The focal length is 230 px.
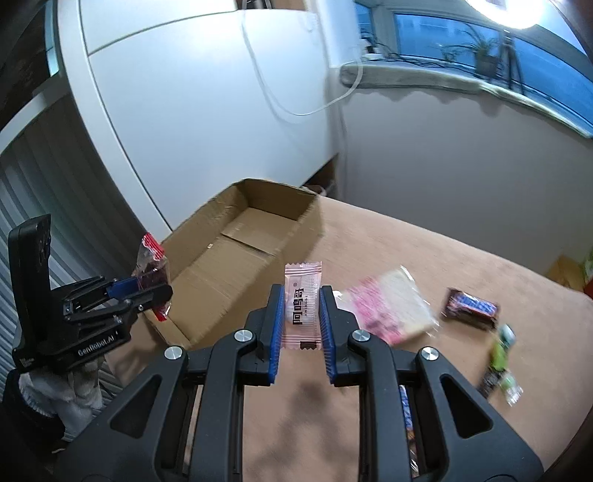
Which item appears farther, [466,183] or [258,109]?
[466,183]

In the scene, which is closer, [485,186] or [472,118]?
[472,118]

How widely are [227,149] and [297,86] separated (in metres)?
0.275

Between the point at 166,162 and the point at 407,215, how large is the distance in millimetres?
782

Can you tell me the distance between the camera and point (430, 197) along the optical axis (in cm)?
67.1

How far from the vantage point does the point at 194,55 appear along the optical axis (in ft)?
0.915

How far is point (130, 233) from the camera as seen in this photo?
1.368 ft

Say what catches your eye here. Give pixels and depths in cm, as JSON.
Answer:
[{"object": "tan tablecloth", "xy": [463, 267], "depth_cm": 24.6}, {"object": "pink candy sachet", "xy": [302, 304], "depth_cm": 11.9}, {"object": "box", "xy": [230, 260], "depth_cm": 33.1}]

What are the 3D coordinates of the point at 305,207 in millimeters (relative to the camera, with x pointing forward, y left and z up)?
(330, -11, 41)

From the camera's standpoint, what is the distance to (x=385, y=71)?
484mm

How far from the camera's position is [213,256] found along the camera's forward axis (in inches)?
13.47

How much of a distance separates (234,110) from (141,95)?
0.199 metres

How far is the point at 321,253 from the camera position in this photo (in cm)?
31.3

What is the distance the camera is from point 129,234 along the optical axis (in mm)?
416

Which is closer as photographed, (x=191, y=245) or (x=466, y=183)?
(x=191, y=245)

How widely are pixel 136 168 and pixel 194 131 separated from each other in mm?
127

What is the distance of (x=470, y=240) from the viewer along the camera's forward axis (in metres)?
0.654

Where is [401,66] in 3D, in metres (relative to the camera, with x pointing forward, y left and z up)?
(0.473, -0.296, 0.489)
